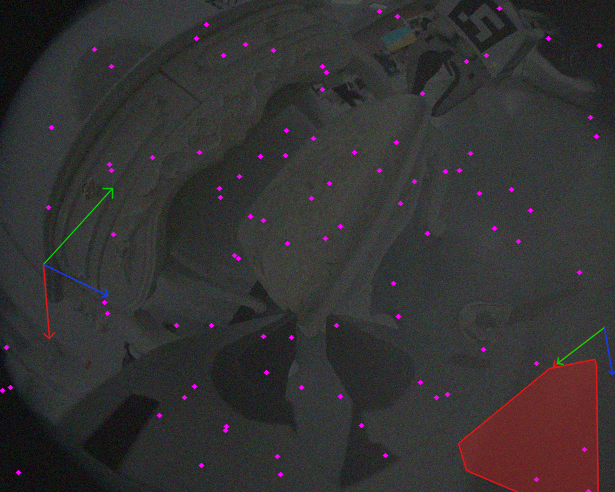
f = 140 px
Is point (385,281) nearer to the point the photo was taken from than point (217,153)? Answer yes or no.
No

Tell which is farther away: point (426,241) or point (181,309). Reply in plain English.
Point (181,309) lies farther out.

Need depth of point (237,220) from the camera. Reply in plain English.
Close to 0.600 m.

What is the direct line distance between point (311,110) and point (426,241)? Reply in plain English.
It's about 0.714 m.

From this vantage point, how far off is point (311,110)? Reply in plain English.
0.514 m or so.

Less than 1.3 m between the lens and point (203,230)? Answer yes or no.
Yes

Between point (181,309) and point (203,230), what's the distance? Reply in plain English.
It's about 0.395 m.

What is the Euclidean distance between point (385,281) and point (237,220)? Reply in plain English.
0.632 m or so.

